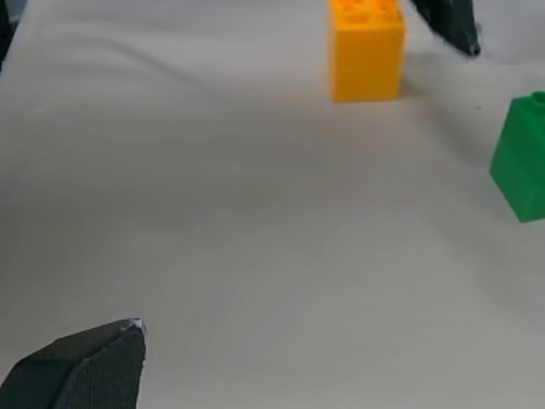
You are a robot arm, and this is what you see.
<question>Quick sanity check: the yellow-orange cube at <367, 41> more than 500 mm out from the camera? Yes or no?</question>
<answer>No.</answer>
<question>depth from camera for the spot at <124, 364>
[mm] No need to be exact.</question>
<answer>90 mm.</answer>
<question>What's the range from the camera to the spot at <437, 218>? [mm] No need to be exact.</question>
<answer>240 mm.</answer>
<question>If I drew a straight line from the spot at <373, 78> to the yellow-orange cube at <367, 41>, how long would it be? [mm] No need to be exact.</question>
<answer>18 mm.</answer>
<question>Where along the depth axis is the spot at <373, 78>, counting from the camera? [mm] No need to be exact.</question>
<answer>286 mm.</answer>
